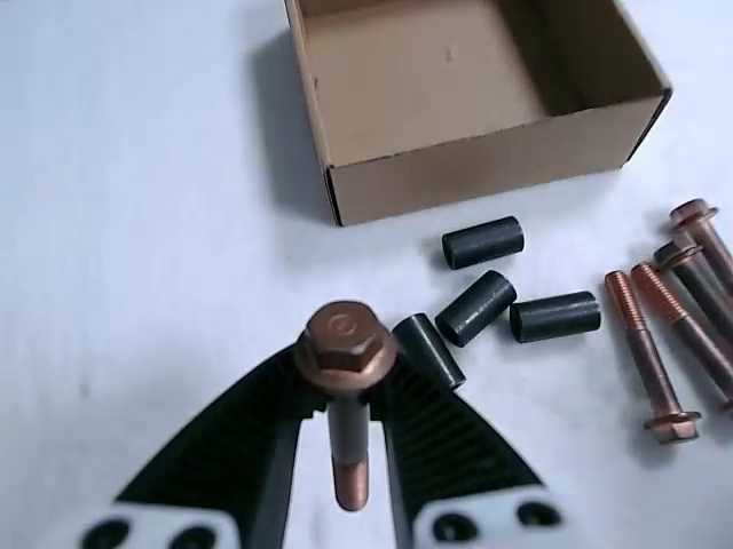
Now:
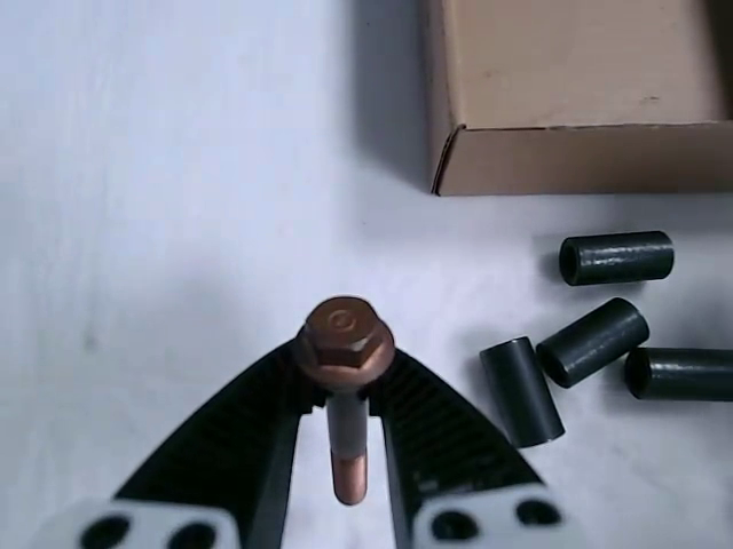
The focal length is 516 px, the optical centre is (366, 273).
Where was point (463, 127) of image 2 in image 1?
[331, 167]
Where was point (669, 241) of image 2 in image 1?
[517, 222]
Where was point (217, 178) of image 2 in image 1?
[169, 249]
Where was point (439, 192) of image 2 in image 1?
[342, 224]
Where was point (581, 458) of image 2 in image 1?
[489, 401]
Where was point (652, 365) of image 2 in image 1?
[521, 315]
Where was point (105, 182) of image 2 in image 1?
[82, 270]
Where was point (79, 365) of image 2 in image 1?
[77, 415]
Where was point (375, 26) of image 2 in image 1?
[275, 114]
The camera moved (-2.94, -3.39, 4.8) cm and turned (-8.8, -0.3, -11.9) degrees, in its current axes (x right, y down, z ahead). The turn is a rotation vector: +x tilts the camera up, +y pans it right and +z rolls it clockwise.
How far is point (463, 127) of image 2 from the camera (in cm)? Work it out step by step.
Same point in image 1: (331, 167)
Lens distortion: small
Without the rotation = (331, 167) rotated by (8.8, 0.3, 11.9) degrees = (364, 77)
Disparity in x = 364 - 463 = -99 px
Pixels from centre = 364 - 366 = -2 px
Depth = (focal length × move right - pixels from centre × move ahead) / disparity = (516 × (-2.94) - (-2) × 4.8) / (-99) = (-1517.04 - (-9.6)) / (-99) = -1507.44 / (-99) = 15.2 cm
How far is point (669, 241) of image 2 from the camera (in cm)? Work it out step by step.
Same point in image 1: (517, 222)
Lens distortion: small
Without the rotation = (517, 222) rotated by (8.8, 0.3, 11.9) degrees = (539, 174)
Disparity in x = 539 - 669 = -130 px
Pixels from centre = 539 - 366 = 173 px
Depth = (focal length × move right - pixels from centre × move ahead) / disparity = (516 × (-2.94) - 173 × 4.8) / (-130) = (-1517.04 - 830.4) / (-130) = -2347.44 / (-130) = 18.1 cm
